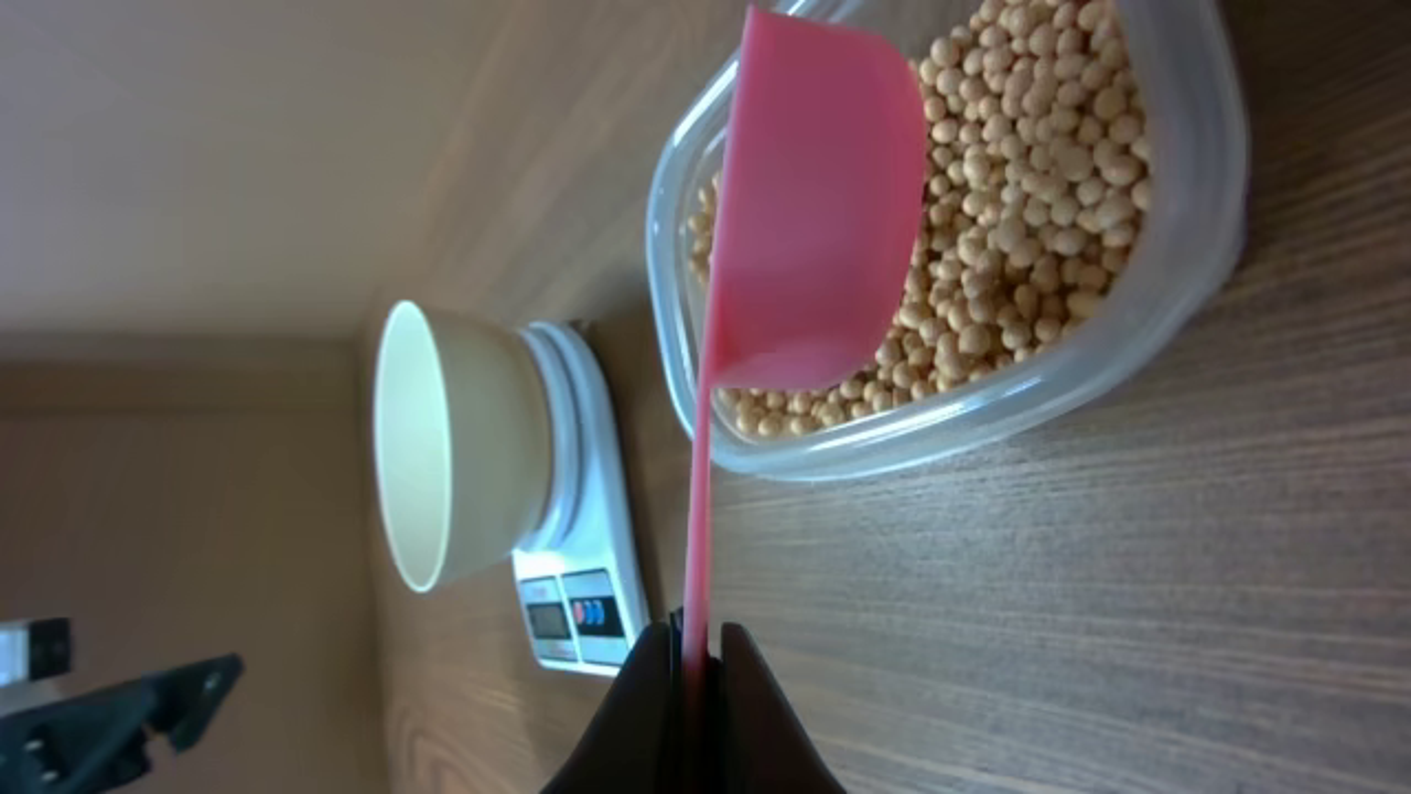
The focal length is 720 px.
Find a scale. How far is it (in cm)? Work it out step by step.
Location: (576, 559)
Edge pixels: (534, 325), (594, 673)
Span in pixels = √((594 − 534)² + (673 − 325)²) = 353 px
True span ≈ 20.8 cm
Distance from the camera = focal length × true span / span in pixels = 720 × 20.8 / 353 = 42.4 cm
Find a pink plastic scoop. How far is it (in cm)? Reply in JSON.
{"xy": [825, 135], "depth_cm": 11.4}
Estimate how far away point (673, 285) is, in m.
0.236
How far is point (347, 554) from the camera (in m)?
1.085
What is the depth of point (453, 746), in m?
0.736
